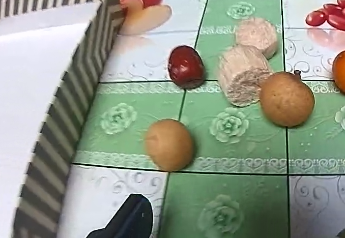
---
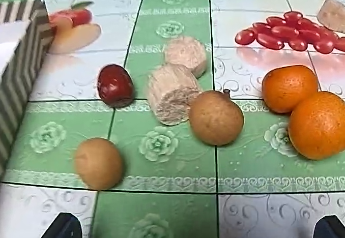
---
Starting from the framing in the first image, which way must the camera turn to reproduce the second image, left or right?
Right.
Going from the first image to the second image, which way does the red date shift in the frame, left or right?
Left.
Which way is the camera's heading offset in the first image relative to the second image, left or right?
Left.
